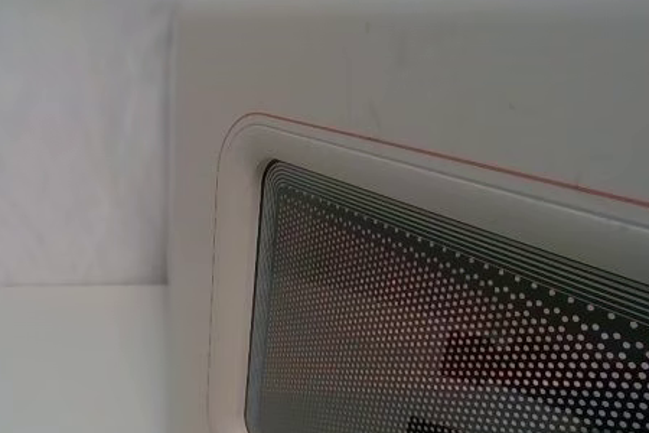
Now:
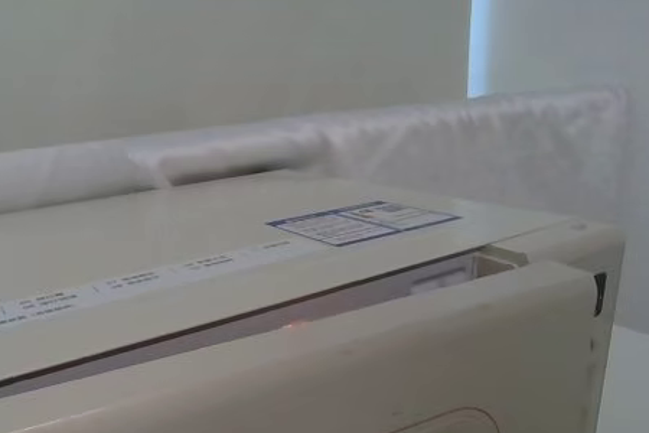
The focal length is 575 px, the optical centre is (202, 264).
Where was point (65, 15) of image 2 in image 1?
out of view
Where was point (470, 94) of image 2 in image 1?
out of view
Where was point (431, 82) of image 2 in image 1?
out of view
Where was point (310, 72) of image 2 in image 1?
out of view
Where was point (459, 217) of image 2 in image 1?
out of view
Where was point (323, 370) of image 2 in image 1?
out of view
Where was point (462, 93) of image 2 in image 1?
out of view
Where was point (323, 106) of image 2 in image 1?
out of view
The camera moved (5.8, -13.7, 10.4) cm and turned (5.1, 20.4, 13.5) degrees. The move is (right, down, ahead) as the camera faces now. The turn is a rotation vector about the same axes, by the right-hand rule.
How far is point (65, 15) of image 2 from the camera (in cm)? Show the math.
Same point in image 1: out of view, so can't triangulate
Depth by eye ≈ 52.9 cm
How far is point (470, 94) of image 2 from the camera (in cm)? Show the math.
Same point in image 1: out of view, so can't triangulate
Depth by eye ≈ 87.6 cm
